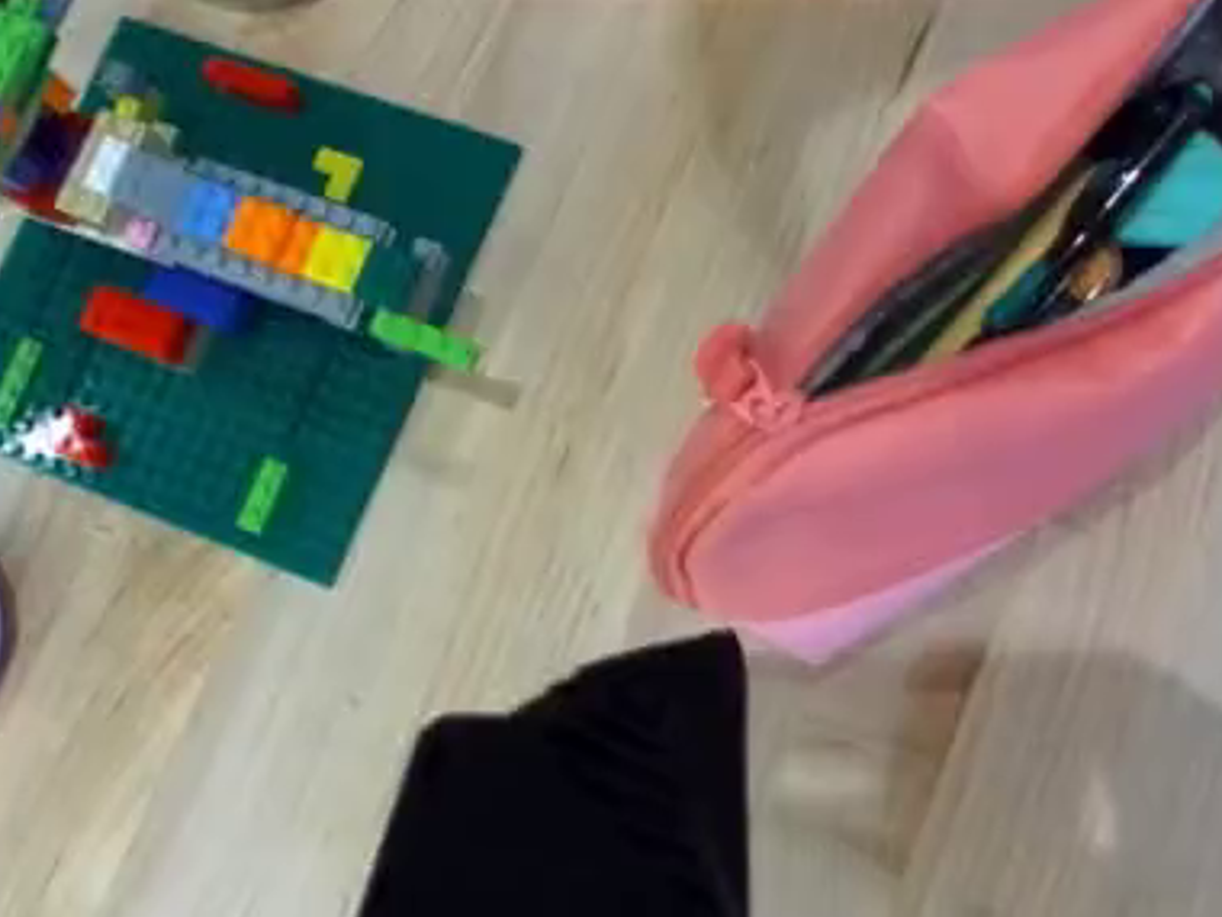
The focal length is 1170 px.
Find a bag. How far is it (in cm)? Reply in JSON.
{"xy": [853, 484], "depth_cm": 28.2}
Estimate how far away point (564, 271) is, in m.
0.385
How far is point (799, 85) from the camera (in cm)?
38.6
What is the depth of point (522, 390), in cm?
38.0
